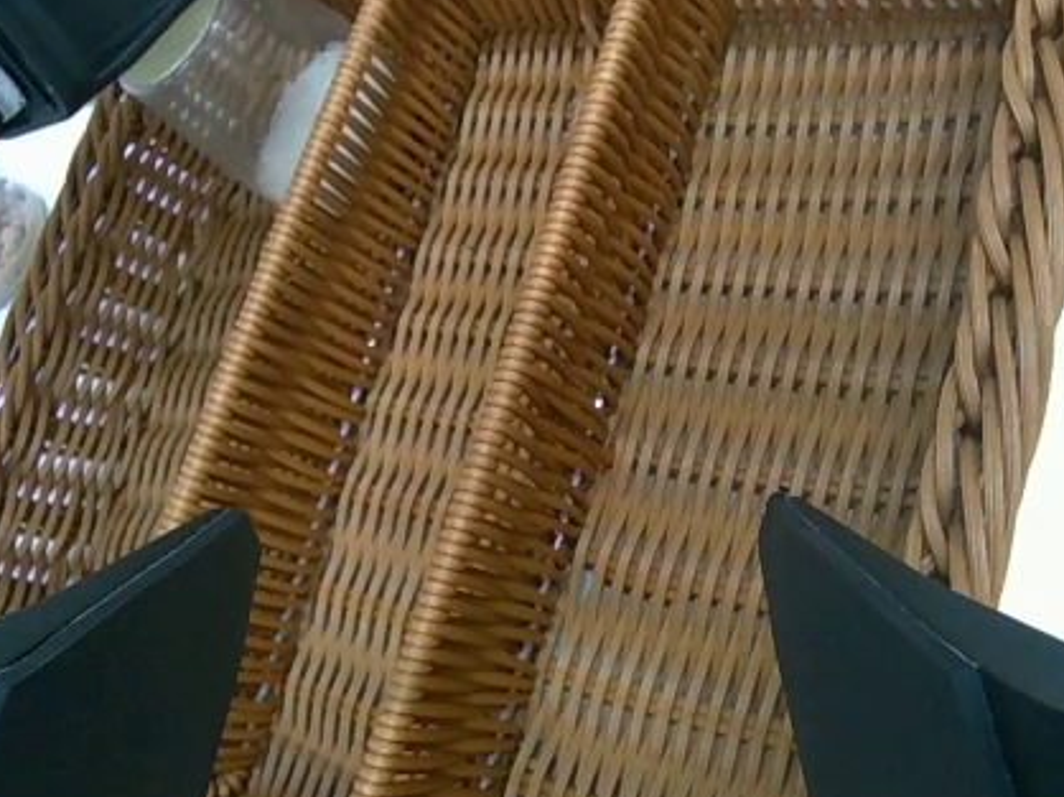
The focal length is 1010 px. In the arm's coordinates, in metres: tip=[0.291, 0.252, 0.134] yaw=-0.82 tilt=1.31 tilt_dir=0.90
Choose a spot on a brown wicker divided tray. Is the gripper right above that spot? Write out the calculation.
Brown wicker divided tray: pixel (678, 220)
Going straight down, the gripper lands at: (731, 629)
Gap right in the image ~ -0.003 m
Gap up in the image ~ 0.110 m
Image right, in the arm's axes = (cos(yaw), sin(yaw)) = (cos(-0.82), sin(-0.82)) = (0.682, -0.731)
Image up, in the arm's axes = (-sin(yaw), cos(yaw)) = (0.731, 0.682)
Move = gap right * image right + gap up * image up = -0.003 * (0.682, -0.731) + 0.110 * (0.731, 0.682) = (0.078, 0.077) m
New position = tip + move = (0.291, 0.252) + (0.078, 0.077) = (0.369, 0.329) m
Length of the move = sqrt(0.078**2 + 0.077**2) = 0.110 m
Lined up (within 0.02 m)? 0.110 >= 0.02, so no
